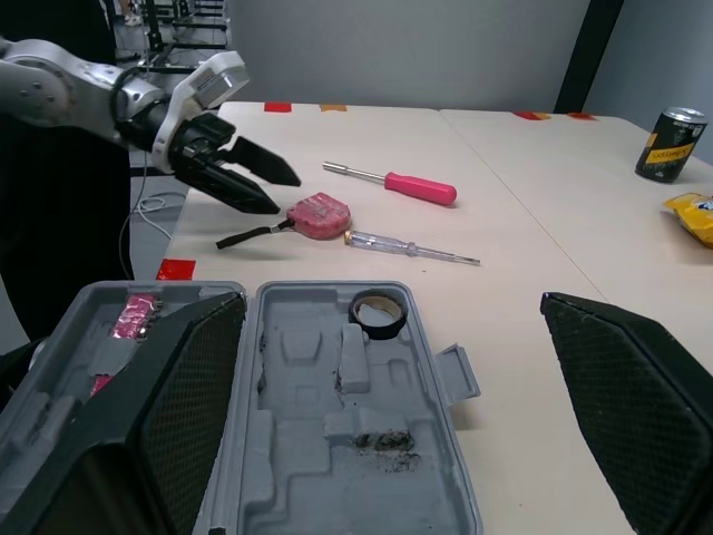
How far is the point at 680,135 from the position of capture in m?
0.546

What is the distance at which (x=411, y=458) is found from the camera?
0.771 ft

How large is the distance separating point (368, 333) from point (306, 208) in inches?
6.88

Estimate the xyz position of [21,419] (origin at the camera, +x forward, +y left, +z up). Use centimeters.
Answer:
(23.6, 18.2, -8.3)

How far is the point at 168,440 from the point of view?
6.3 centimetres

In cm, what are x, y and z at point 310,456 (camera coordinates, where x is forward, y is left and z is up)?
(23.3, 2.3, -10.2)

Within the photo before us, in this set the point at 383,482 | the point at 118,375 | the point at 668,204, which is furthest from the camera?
the point at 668,204

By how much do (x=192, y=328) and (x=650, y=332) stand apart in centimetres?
8.0

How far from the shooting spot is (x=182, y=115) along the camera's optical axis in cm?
35.5

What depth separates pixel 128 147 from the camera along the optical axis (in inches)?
15.24

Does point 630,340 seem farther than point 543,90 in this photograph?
No

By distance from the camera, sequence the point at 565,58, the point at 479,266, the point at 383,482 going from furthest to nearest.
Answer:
1. the point at 565,58
2. the point at 479,266
3. the point at 383,482

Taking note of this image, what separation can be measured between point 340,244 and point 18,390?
265 mm

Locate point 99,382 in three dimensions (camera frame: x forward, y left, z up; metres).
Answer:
(0.257, 0.152, -0.068)

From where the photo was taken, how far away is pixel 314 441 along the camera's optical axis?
24.0cm

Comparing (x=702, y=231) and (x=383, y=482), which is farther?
(x=702, y=231)

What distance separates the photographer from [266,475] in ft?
0.725

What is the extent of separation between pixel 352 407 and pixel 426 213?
0.269m

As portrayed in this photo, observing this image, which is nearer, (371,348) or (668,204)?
(371,348)

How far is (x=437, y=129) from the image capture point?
27.54 inches

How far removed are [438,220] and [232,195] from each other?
216 millimetres

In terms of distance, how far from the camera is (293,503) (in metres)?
0.213

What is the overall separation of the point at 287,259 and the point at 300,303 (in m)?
0.067
